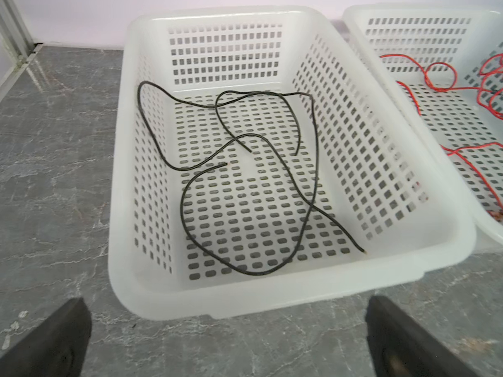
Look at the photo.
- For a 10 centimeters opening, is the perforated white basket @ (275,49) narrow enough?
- Nope
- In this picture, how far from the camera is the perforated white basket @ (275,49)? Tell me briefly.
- Close to 42 centimeters.
